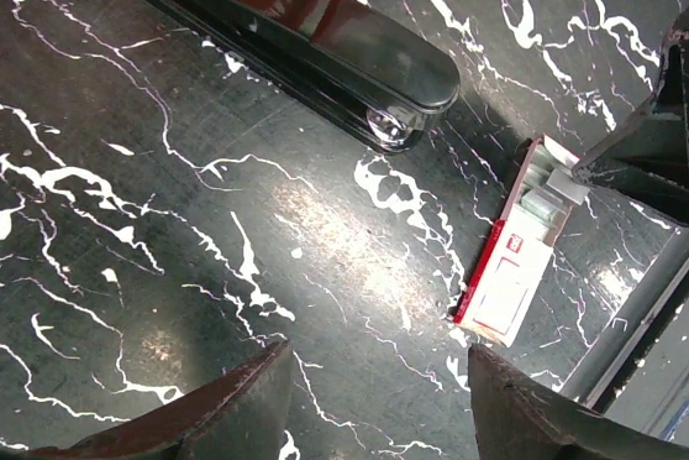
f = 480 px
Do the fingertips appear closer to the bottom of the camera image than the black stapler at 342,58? yes
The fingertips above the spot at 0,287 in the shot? no
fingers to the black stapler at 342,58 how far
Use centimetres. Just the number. 12.2
